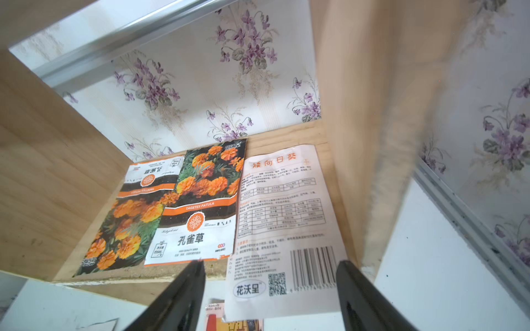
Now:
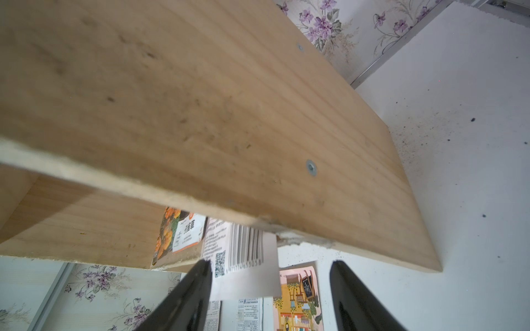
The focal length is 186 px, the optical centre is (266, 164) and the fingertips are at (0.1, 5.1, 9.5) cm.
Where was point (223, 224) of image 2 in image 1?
[274, 248]
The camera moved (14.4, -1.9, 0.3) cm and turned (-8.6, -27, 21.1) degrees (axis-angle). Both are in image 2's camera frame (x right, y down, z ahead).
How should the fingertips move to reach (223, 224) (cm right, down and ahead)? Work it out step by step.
In image 1: (274, 248)
Lens distortion: small
Without the rotation = (274, 248) rotated by (8.6, 27, -21.1) degrees = (396, 201)
Parallax in x = 396 − 223 = 173 px
Pixels from centre = 396 − 266 = 130 px
Depth = (focal length × move right − pixels from centre × move ahead) ÷ parallax = (186 × 14.4 − 130 × 0.3) ÷ 173 = (2678.4 − 39) ÷ 173 = 2639.4 ÷ 173 = 15.3 cm
Right of the camera ≈ -3.6 cm
Down from the camera ≈ 4.7 cm
Offset = (right, down, depth) − fingertips = (-3.6, 4.7, 15.3) − (0.1, 5.1, 9.5) = (-3.7, -0.4, 5.8) cm
Would closing now pinch that exact spot? no
